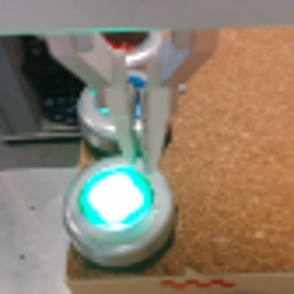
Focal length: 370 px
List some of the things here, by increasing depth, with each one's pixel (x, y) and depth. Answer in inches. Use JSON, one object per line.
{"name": "round silver light", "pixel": [113, 215], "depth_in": 8.5}
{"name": "round silver light", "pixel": [96, 127], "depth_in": 10.1}

